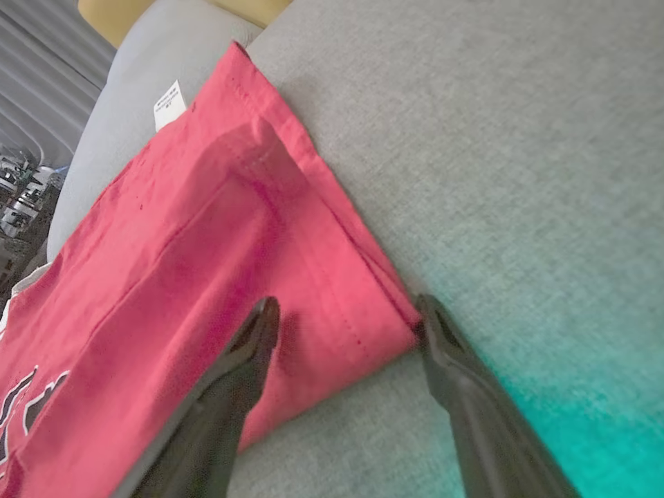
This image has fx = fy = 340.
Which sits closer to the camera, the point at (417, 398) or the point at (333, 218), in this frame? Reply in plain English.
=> The nearer one is the point at (417, 398).
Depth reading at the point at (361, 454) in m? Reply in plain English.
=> The point at (361, 454) sits about 0.083 m away.
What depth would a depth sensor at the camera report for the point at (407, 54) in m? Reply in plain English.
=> Estimated at 0.146 m.
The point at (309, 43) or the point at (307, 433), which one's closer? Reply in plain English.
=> The point at (307, 433) sits closer.
